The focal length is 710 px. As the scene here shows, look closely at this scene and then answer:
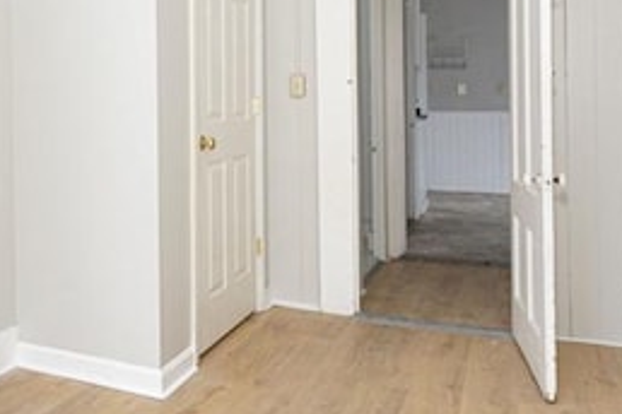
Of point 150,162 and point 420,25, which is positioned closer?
point 150,162

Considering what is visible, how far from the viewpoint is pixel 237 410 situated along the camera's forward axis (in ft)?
9.24

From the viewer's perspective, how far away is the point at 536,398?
3.15 meters

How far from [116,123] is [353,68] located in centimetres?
160

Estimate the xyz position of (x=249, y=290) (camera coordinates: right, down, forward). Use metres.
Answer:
(-0.34, 0.42, 3.86)

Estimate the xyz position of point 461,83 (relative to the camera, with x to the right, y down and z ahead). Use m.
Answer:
(1.70, -1.51, 8.94)

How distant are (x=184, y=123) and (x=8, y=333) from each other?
1.17 m

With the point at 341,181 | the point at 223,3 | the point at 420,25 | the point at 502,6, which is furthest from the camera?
the point at 502,6

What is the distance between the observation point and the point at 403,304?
4.35 metres

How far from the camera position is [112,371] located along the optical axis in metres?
2.89

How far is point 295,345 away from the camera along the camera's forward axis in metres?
3.55

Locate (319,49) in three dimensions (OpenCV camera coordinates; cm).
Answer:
(4, -86, 390)

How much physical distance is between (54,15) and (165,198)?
897 millimetres

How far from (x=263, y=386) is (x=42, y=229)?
1110mm

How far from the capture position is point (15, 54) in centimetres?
280

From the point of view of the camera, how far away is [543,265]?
3.08 meters

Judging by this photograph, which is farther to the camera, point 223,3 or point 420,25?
point 420,25

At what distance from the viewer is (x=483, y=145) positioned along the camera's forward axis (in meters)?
8.97

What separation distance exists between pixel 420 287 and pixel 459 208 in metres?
3.41

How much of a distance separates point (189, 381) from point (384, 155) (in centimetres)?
274

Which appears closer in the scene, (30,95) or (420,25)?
(30,95)

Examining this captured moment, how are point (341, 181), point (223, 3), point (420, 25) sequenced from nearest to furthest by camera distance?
1. point (223, 3)
2. point (341, 181)
3. point (420, 25)

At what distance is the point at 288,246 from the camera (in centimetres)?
411
